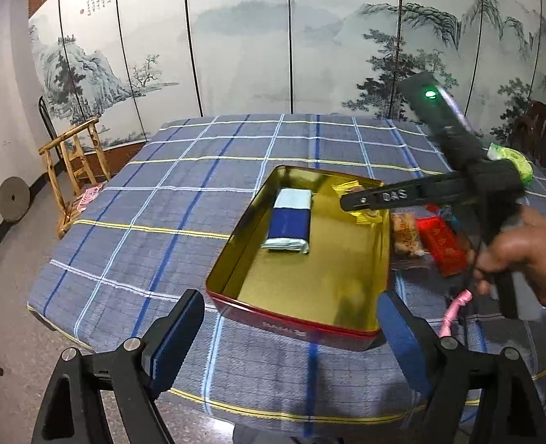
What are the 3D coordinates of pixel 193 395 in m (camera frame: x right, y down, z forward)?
(-0.084, 0.173, 0.196)

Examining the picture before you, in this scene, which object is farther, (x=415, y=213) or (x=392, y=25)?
(x=392, y=25)

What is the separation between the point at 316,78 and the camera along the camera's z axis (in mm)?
1030

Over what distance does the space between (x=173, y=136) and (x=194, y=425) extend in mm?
893

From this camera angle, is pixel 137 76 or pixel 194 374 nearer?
pixel 194 374

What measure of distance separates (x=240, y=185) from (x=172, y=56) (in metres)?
1.114

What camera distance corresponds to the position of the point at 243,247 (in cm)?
31.8

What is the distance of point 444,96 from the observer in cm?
12.4

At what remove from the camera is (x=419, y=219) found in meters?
0.332

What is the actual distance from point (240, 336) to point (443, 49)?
1384 mm

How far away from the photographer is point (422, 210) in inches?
14.14

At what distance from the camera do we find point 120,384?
53mm

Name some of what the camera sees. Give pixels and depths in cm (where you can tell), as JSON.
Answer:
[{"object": "plaid tablecloth", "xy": [152, 201], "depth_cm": 42.7}, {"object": "orange-patterned snack bag", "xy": [405, 234], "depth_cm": 30.2}, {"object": "green-white bag", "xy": [514, 159]}, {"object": "red packet", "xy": [444, 244], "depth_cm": 28.9}]

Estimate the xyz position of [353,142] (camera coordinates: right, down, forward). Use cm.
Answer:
(18.7, -18.9, 54.0)

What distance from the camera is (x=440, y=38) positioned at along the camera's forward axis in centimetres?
72.8

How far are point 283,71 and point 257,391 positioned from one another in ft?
3.996

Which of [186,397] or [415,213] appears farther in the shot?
[415,213]

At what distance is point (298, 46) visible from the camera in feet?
3.059
